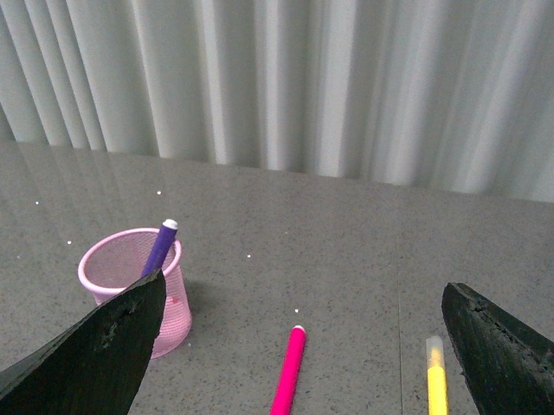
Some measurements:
[request] From which side should air be blown at the purple pen at 166,235 to move it toward the photo's middle, left or right?
[reply] left
[request] If this photo were flipped horizontally, which side would the yellow marker at 435,352 be on, right or left?
[reply] left
[request] If the purple pen at 166,235 stays put and the pink pen at 280,399 is nudged so they touch, which way is the pink pen at 280,399 nudged, right or left, as the camera sees it?
[reply] left
[request] Facing the camera, which way do I nudge the yellow marker at 435,352 so it gets nearer the pink cup at 112,264, my left or right?
[reply] right
